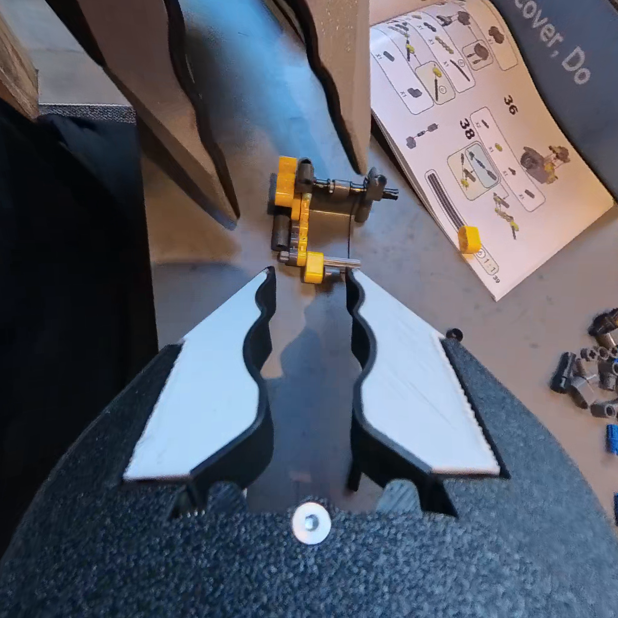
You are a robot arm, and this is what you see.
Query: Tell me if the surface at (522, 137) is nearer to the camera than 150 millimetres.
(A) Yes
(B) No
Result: B
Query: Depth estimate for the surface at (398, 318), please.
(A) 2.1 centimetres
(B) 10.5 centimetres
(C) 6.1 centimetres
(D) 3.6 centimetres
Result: B
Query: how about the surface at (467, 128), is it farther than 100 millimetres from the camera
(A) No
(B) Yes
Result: B
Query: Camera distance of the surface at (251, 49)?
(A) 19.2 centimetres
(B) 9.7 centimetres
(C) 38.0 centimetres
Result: A
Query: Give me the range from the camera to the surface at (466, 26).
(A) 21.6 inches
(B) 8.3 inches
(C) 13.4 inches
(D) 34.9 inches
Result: B
